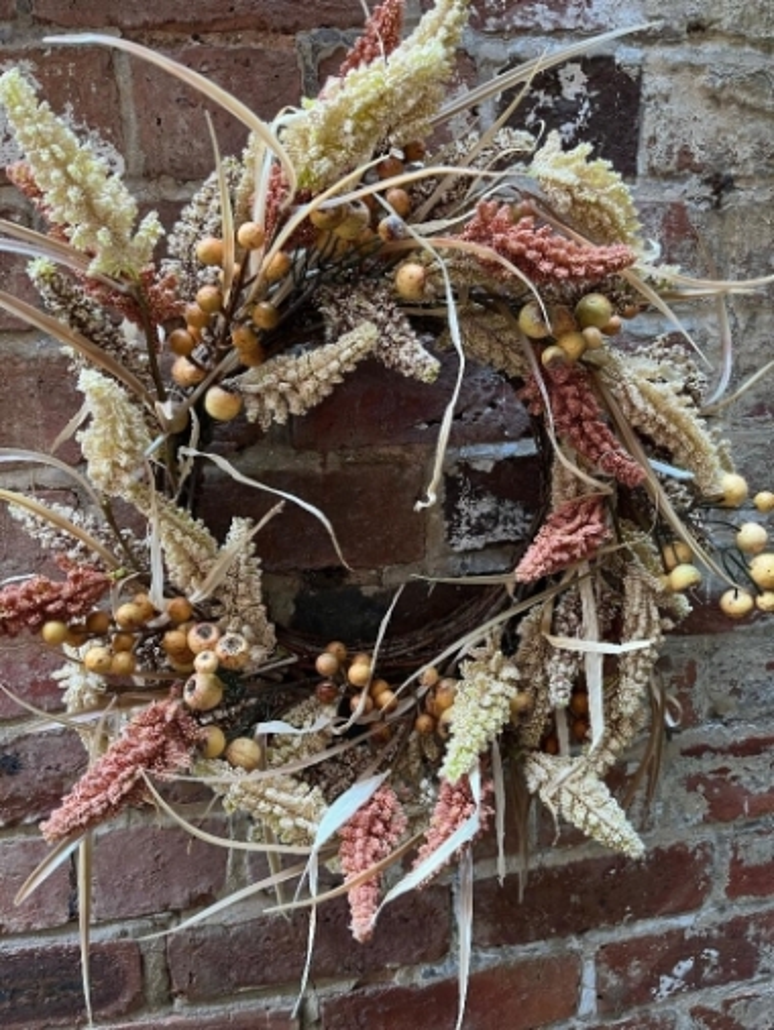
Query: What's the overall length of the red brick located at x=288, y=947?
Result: Measured along its longest side, the red brick located at x=288, y=947 is about 211 millimetres.
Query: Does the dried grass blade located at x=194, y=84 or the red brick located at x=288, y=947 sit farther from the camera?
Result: Between the red brick located at x=288, y=947 and the dried grass blade located at x=194, y=84, the one that lies farther from the camera is the red brick.
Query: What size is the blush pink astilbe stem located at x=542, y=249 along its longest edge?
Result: At full length, the blush pink astilbe stem located at x=542, y=249 measures close to 95 millimetres.
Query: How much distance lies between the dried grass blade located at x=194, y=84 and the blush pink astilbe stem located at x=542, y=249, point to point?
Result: Straight-line distance, the dried grass blade located at x=194, y=84 to the blush pink astilbe stem located at x=542, y=249: 216 millimetres.
